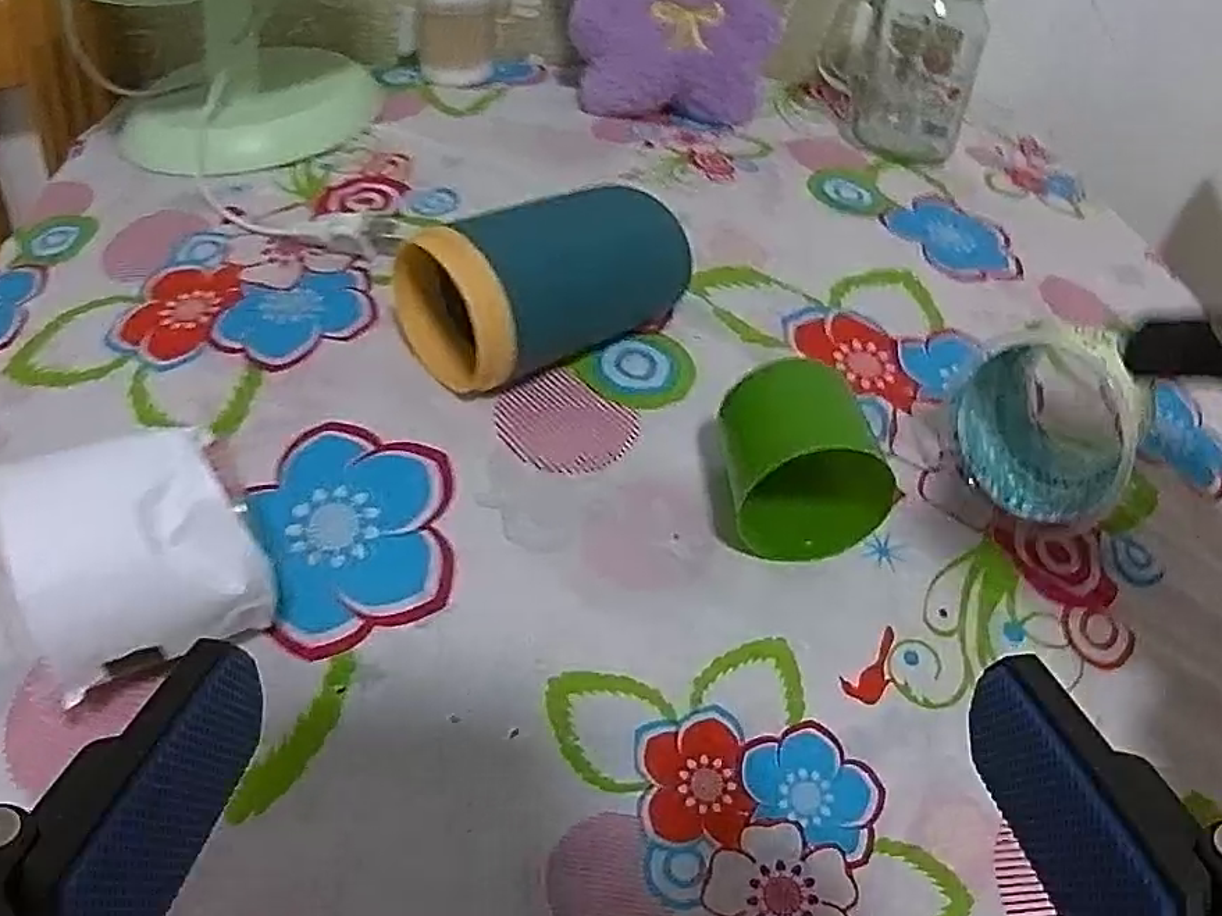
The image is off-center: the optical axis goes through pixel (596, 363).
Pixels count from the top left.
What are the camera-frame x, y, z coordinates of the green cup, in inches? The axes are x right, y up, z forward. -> (2.1, -0.1, 10.4)
